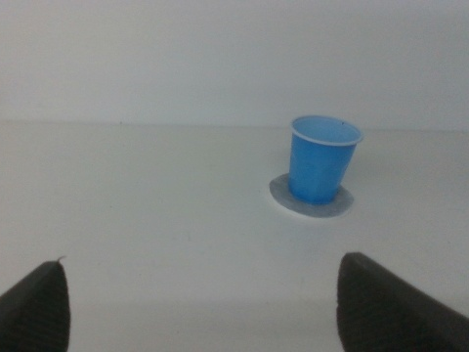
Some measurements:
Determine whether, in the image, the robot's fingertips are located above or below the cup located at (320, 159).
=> below
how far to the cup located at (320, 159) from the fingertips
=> 33.3 centimeters
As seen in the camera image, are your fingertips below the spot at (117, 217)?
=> yes
